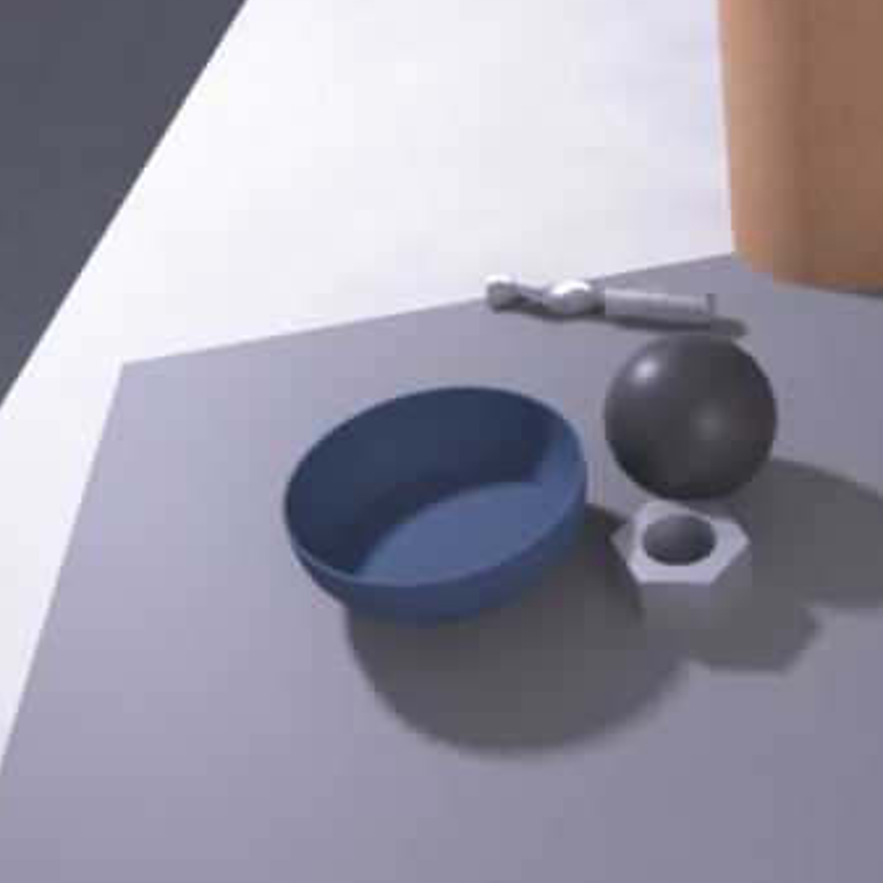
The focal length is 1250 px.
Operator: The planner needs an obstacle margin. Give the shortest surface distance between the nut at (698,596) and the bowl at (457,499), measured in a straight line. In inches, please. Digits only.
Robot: 0.4
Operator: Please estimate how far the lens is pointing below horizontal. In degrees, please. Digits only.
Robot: 36
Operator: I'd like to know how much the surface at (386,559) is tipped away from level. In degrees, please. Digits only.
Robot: 0
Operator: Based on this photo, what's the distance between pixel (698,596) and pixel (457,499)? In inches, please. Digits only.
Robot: 3.5
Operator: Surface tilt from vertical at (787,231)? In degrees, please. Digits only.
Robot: 1
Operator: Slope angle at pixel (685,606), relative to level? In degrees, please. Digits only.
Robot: 90
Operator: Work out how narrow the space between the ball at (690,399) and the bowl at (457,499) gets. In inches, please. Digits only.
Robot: 0.3
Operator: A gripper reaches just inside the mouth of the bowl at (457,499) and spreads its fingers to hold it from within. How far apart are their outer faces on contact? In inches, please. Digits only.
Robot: 3.3
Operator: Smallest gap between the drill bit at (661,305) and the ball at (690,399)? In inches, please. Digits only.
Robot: 2.3
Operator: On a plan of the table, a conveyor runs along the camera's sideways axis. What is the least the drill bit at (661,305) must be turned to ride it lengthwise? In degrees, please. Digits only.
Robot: 26
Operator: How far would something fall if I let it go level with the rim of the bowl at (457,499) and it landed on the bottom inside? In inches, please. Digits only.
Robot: 0.9
